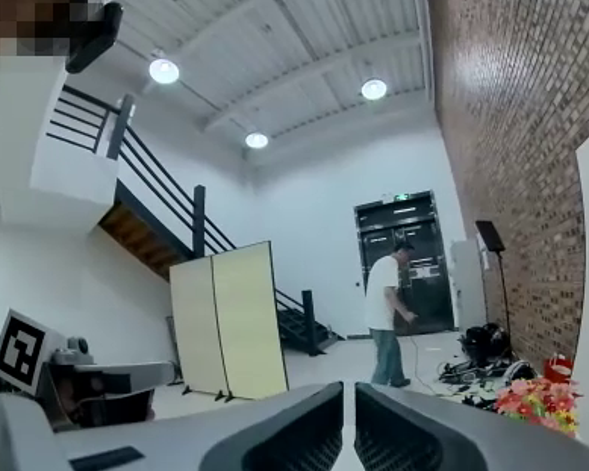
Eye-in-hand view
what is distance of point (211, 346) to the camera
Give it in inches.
107.5
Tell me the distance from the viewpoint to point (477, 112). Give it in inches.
85.6
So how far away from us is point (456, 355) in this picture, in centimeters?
247.0
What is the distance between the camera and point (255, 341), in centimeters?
243.5
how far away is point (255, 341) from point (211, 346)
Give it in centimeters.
73.3
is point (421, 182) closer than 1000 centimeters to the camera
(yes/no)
Yes.
